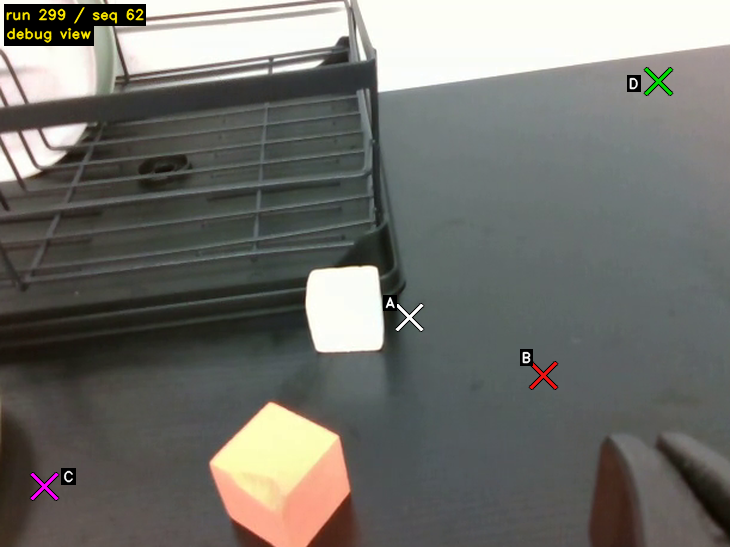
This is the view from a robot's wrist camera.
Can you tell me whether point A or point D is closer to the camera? point A
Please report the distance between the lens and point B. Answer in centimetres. approximately 34.4 cm
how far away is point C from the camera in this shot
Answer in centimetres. approximately 32.2 cm
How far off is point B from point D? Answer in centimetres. approximately 34.1 cm
